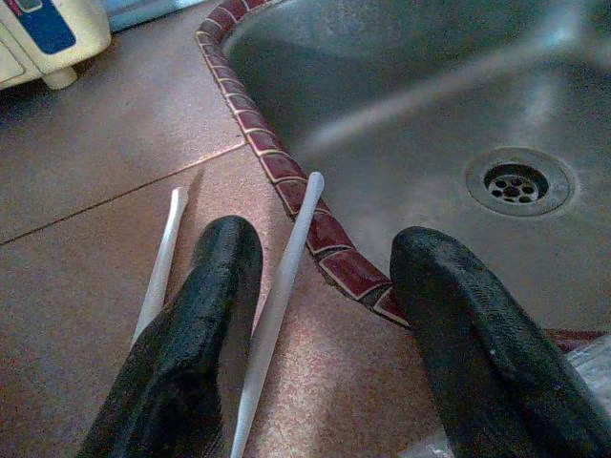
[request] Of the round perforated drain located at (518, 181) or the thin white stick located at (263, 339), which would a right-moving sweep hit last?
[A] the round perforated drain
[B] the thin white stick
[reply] A
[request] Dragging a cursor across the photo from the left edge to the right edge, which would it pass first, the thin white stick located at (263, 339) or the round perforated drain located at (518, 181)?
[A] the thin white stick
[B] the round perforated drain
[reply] A
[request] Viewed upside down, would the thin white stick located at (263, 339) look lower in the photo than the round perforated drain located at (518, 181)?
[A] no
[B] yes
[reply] A
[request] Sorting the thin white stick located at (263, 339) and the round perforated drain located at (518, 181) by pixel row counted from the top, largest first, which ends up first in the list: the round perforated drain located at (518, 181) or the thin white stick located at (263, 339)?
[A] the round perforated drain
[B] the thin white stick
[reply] B
